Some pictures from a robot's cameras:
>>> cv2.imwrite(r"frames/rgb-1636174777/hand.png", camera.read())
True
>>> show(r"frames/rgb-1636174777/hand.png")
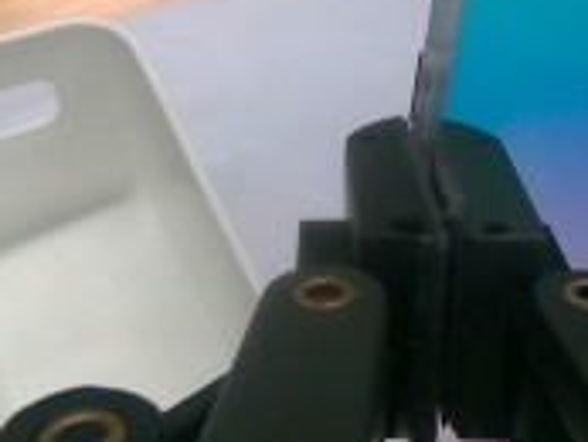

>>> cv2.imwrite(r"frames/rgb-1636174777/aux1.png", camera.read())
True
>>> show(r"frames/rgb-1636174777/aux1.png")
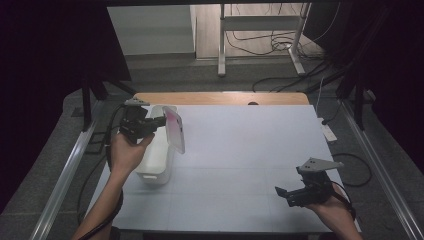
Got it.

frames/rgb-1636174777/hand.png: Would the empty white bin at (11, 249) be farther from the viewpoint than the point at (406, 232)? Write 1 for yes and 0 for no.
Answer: 1
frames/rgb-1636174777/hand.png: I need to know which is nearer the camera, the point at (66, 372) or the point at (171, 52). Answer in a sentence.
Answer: Looking at the point at (66, 372) and the point at (171, 52), the camera sits closer to the point at (66, 372).
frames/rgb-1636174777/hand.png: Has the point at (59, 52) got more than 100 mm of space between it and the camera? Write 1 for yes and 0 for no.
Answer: 1
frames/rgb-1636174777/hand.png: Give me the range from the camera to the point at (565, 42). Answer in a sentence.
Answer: The point at (565, 42) lies at roughly 105 mm from the camera.
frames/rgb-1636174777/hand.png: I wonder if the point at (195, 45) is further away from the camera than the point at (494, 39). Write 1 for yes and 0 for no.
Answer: 1
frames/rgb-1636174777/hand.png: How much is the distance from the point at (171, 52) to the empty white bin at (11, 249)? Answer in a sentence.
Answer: The distance from the point at (171, 52) to the empty white bin at (11, 249) is 128 mm.
